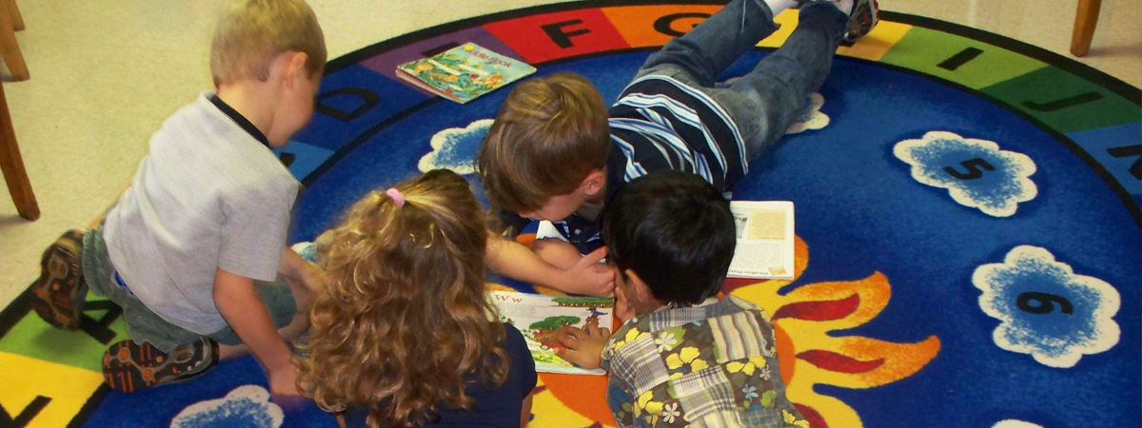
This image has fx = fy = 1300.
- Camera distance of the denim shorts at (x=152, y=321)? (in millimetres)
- about 2039 mm
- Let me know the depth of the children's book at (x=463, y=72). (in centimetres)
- about 277.3 cm
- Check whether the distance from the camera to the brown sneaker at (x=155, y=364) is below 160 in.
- yes
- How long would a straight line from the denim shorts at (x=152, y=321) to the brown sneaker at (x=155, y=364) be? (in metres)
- about 0.068 m
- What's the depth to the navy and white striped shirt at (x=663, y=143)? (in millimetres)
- about 2215 mm
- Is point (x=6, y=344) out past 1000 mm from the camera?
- yes
